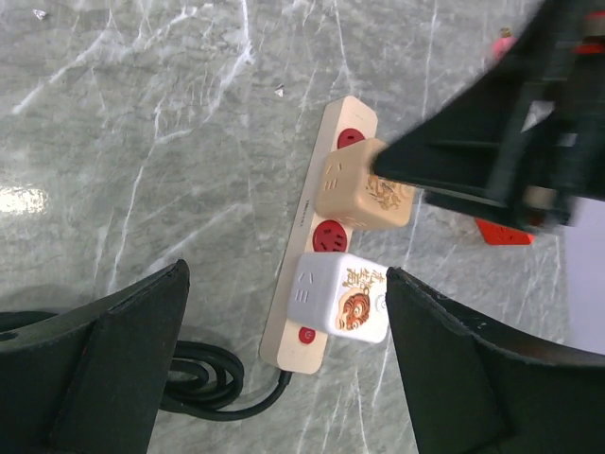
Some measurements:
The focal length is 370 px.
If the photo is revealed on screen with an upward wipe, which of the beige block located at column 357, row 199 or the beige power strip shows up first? The beige power strip.
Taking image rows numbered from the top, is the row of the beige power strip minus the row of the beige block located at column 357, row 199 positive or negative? Positive.
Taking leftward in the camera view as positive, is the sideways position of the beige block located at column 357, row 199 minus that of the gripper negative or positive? Negative.
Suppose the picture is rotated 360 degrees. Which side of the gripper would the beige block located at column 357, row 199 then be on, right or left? Right.
